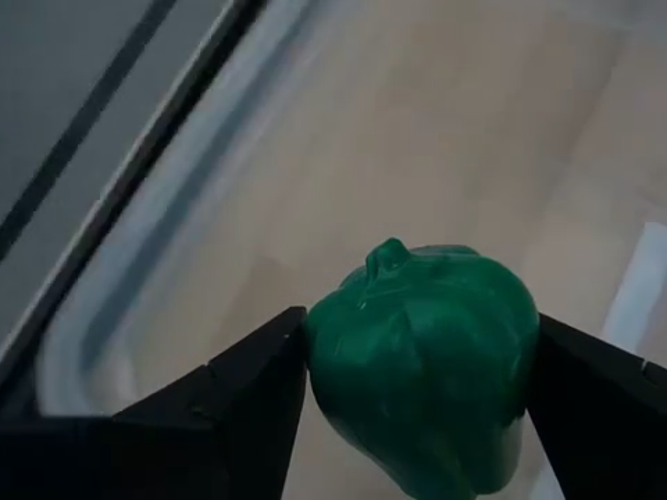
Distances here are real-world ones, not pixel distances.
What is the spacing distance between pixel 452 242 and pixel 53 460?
13.9 centimetres

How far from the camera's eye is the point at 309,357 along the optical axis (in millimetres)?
88

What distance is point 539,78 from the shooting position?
0.549ft

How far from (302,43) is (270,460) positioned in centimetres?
17.0

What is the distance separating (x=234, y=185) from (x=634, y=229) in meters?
0.148

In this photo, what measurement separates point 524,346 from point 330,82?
0.468ft

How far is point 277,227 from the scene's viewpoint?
174mm

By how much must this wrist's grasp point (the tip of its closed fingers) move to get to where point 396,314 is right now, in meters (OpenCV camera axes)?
(-0.008, -0.009, -0.033)

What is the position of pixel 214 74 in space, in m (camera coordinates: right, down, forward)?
(-0.050, -0.075, 0.197)

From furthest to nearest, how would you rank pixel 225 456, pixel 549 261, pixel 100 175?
pixel 100 175, pixel 549 261, pixel 225 456

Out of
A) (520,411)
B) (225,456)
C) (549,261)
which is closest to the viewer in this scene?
(225,456)

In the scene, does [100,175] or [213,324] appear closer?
[213,324]

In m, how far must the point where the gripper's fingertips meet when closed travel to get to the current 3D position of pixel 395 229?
0.062

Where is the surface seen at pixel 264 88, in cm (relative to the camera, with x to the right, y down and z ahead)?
(-2.8, -6.8, 19.1)

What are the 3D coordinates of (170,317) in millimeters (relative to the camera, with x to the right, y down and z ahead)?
(-62, 26, 177)

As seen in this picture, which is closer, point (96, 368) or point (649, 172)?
point (649, 172)

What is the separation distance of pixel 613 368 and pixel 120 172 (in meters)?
0.191

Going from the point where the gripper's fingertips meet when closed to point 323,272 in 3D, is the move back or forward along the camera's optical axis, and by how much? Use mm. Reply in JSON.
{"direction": "forward", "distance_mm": 57}

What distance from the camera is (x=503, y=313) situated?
0.254ft

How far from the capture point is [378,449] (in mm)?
80

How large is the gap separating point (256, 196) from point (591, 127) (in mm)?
129

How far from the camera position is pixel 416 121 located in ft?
0.570

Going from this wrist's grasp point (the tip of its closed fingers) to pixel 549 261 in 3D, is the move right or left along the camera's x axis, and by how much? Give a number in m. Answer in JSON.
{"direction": "right", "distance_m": 0.055}

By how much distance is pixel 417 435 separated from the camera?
76mm

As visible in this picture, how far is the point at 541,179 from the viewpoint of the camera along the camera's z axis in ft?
0.515

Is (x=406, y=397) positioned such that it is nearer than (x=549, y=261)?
Yes

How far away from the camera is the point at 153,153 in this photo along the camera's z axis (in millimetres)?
194
